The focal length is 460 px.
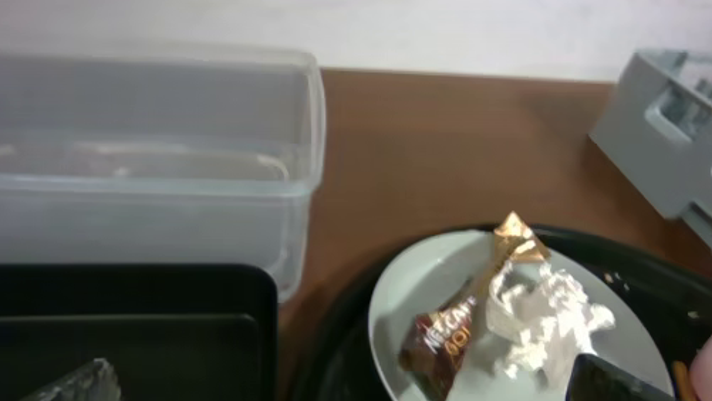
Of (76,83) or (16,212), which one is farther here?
(76,83)

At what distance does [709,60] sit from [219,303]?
58.0cm

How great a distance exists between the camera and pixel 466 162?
1.572 ft

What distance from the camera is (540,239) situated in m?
0.373

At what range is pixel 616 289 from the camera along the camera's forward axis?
356 millimetres

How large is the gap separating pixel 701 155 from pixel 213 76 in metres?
0.428

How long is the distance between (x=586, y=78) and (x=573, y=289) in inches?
19.06

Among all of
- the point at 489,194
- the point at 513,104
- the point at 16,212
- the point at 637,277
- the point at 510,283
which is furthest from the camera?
the point at 513,104

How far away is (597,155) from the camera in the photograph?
0.521 metres

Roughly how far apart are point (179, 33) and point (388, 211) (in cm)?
35.8

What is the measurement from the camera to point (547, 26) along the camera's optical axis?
61.9 cm

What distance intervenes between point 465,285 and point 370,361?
8.2cm

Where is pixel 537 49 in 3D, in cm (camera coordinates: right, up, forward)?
(24.7, 20.5, 63.7)

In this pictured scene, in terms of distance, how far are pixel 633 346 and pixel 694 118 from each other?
24.3cm

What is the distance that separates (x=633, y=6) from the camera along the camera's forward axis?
0.617 meters

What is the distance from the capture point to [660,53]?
508 millimetres

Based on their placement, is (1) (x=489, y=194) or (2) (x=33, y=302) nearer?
(2) (x=33, y=302)

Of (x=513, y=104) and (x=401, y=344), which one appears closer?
(x=401, y=344)

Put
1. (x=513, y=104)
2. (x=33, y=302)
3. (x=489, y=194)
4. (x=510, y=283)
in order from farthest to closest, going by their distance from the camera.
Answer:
(x=513, y=104)
(x=489, y=194)
(x=510, y=283)
(x=33, y=302)

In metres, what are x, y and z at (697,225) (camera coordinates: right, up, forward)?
(0.307, -0.023, 0.417)

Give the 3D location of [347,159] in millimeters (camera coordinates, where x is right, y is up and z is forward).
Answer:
(-9, 40, 459)

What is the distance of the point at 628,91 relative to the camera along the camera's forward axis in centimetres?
49.6

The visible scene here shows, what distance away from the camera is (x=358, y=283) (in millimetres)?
313
